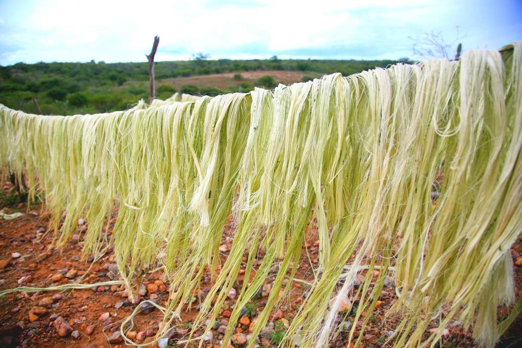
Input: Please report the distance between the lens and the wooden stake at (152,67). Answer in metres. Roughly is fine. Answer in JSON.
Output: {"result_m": 3.88}
